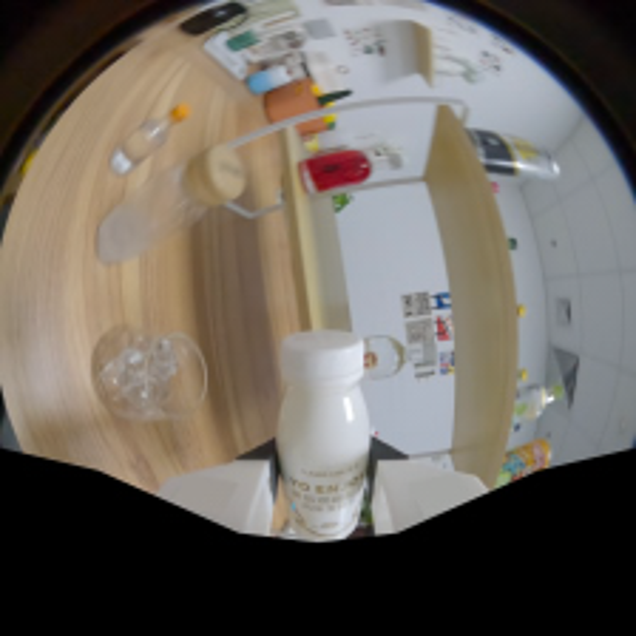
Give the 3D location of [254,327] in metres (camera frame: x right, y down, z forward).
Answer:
(-0.109, 0.014, 0.413)

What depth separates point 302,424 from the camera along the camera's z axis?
3.62 inches

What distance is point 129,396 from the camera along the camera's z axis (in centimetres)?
13.8

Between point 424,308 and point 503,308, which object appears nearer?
point 503,308

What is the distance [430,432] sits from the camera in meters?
1.922

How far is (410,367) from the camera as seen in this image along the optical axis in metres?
1.945

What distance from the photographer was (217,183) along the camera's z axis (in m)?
0.113

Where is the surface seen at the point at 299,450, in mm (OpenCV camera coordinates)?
(-8, 54, 92)

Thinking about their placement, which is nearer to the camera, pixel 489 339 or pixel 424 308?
pixel 489 339

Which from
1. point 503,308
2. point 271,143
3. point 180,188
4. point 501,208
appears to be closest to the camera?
point 180,188

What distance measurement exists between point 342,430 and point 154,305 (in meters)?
0.225

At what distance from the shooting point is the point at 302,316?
0.198 metres

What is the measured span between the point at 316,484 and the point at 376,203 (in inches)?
85.15

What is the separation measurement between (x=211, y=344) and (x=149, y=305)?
0.108m

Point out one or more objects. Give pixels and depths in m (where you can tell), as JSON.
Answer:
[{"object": "red can", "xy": [339, 171], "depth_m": 0.199}, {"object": "empty clear cup", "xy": [149, 376]}, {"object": "small clear bottle", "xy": [149, 137]}, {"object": "wooden counter", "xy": [242, 313], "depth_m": 0.382}, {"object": "white wire rack", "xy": [271, 160]}, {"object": "white milk bottle", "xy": [325, 427], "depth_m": 0.091}]

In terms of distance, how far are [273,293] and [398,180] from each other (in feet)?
1.060

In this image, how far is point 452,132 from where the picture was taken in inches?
6.11

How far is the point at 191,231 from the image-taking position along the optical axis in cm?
27.7
